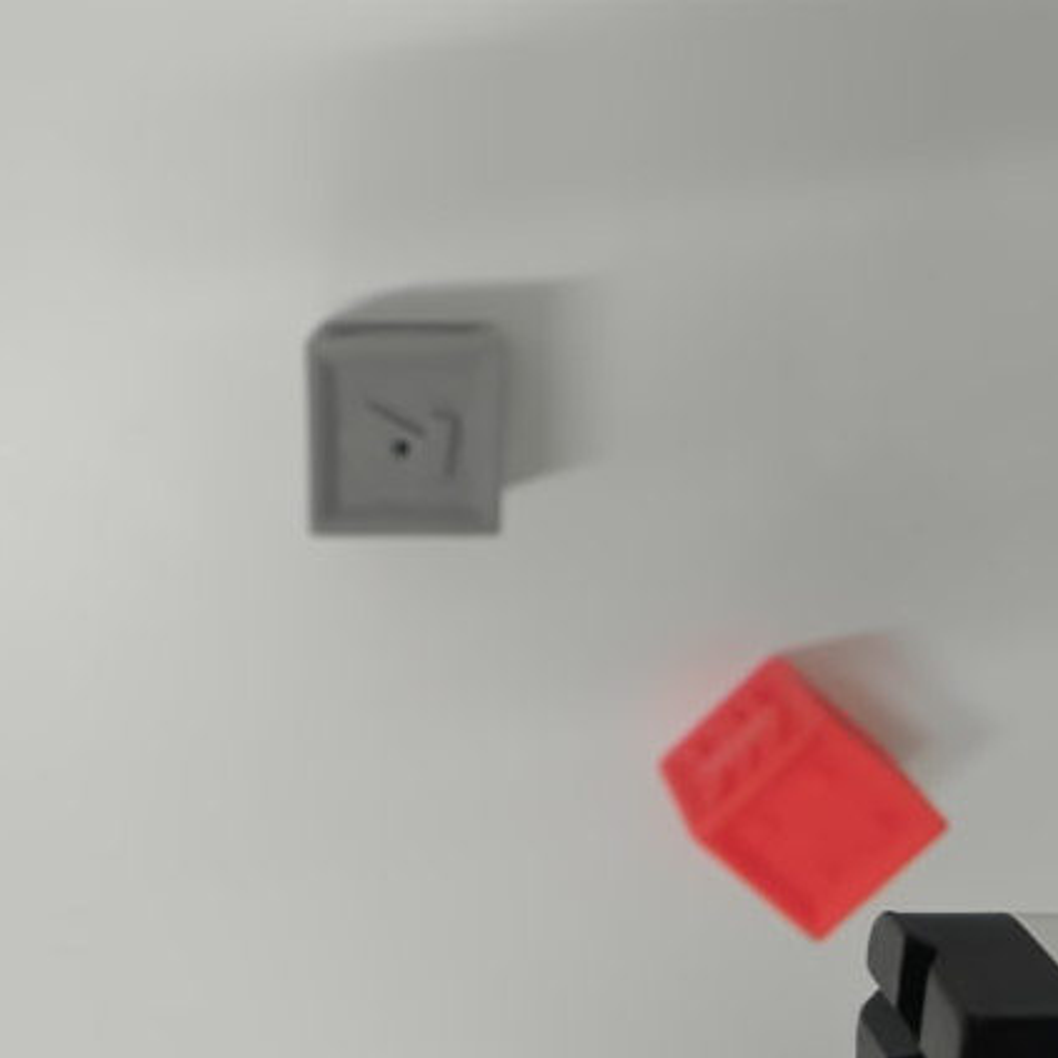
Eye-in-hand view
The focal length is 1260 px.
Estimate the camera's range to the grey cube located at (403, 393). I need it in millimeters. Its depth is about 347 millimeters.
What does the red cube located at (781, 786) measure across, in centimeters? About 7.3 centimeters.
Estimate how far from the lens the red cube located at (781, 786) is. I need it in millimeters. The camera is 382 millimeters from the red cube located at (781, 786).
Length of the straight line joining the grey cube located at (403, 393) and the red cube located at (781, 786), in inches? Best guess: 6.4 inches.
